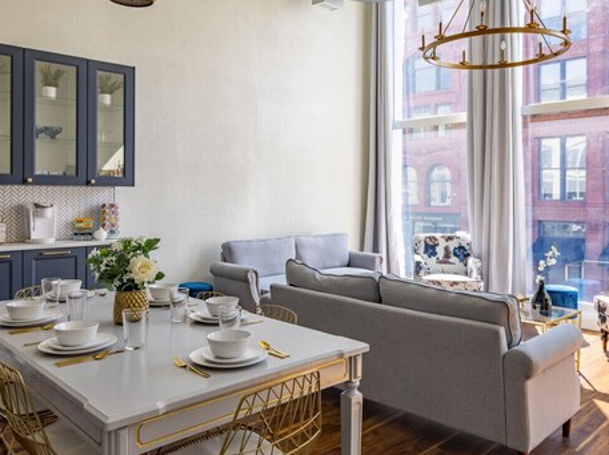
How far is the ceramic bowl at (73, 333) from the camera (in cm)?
207.4
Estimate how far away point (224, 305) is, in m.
2.606
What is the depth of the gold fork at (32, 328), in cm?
239.6
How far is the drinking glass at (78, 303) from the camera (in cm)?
236.5
